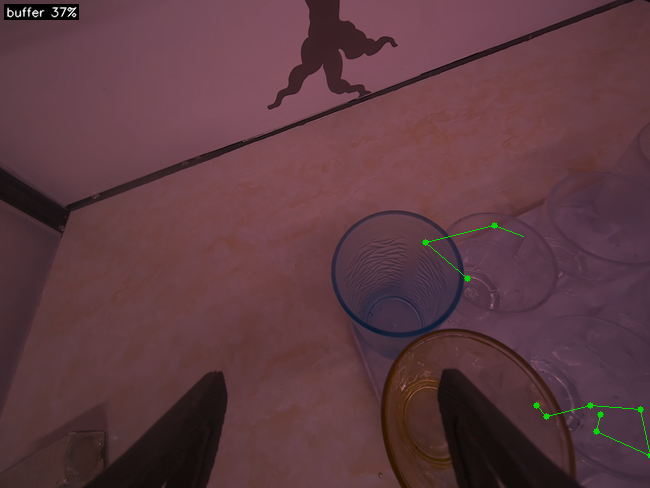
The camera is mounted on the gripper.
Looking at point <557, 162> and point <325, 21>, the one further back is point <325, 21>.
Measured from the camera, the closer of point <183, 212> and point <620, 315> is point <620, 315>.
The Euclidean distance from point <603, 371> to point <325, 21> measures 0.537 m.
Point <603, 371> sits 0.238 m from the camera.
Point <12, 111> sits 0.411 m from the camera.
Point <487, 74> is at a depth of 0.450 m.
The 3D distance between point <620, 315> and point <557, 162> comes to 0.188 m.
